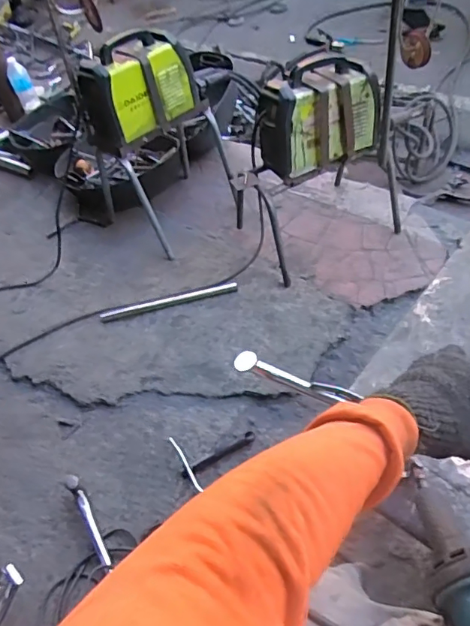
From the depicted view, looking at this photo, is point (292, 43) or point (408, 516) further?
point (292, 43)

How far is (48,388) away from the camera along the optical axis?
4.205 feet

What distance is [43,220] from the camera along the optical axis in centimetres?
181.0

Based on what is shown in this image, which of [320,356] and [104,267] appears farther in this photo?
[104,267]

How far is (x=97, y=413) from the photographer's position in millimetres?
1266

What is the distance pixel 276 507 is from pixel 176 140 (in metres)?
1.529

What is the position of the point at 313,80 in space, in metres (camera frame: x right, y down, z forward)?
(0.185, -0.547, 1.176)

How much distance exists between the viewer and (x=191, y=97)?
1.403 meters

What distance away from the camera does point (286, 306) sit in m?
1.363

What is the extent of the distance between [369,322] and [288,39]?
5.746ft

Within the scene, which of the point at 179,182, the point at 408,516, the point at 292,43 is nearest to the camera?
the point at 408,516

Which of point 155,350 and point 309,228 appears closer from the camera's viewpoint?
point 155,350

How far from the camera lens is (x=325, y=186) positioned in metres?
1.695

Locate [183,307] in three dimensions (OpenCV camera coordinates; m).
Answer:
(-0.147, -0.016, 1.429)

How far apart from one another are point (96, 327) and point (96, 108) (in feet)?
1.908

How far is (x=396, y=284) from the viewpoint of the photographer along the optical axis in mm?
1373

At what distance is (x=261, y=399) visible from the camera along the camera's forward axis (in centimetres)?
123.8

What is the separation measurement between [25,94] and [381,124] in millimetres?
1455

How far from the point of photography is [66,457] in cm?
119.5

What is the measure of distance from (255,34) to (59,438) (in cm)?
220.9

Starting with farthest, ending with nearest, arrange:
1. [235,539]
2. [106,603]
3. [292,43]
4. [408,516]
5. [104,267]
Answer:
[292,43]
[104,267]
[408,516]
[235,539]
[106,603]

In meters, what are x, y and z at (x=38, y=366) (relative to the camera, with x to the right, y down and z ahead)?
(-0.528, 0.144, 1.344)

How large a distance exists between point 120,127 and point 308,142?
0.485m
